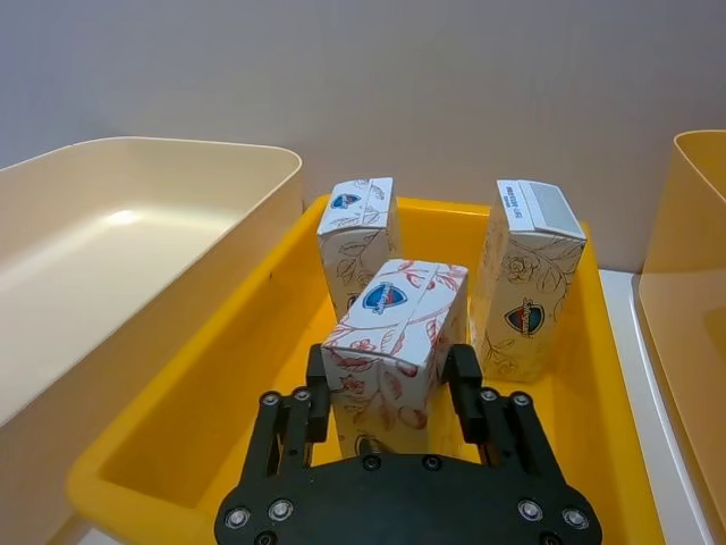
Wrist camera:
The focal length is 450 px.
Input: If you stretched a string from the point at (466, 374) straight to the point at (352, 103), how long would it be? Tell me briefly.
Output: Going straight from the point at (466, 374) to the point at (352, 103) covers 10.4 inches.
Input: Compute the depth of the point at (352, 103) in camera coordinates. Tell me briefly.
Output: Seen from the camera, the point at (352, 103) lies at a depth of 13.8 inches.
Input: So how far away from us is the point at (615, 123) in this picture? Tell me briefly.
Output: From the lens, the point at (615, 123) is about 11.9 inches away.
